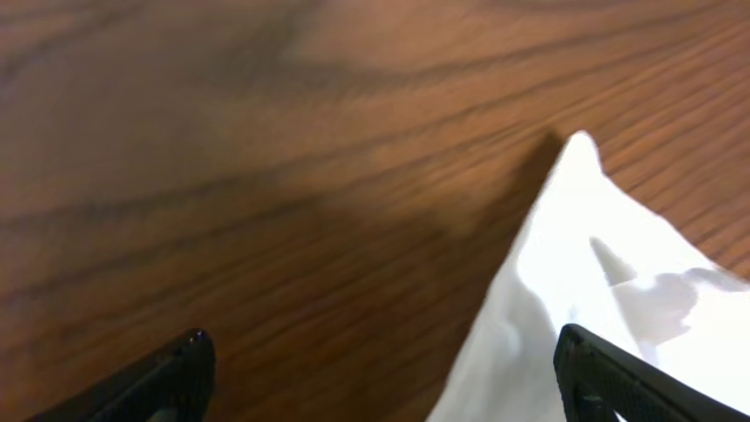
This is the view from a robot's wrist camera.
**Is the white garment at [602, 270] sitting left or right of the fingertips?**
right

**remaining fingertip advance to the white garment at [602, 270] (cm)? A rough figure will do. Leave out the unit.**
3

